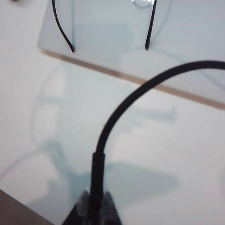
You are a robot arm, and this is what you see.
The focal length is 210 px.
distant one of pixel [205, 117], pixel [76, 36]: Pixel [76, 36]
pixel [46, 112] z-depth: 0.35 m
depth reading for pixel [183, 150]: 0.28 m
pixel [46, 112] to pixel [38, 33] straight line: 0.13 m
Distance (pixel [183, 150], pixel [76, 36]): 0.22 m
estimated 3D distance, pixel [161, 201] to pixel [71, 160]: 0.15 m
closest to lens, pixel [38, 33] or pixel [161, 201]: Pixel [161, 201]
depth at pixel [71, 160]: 0.33 m
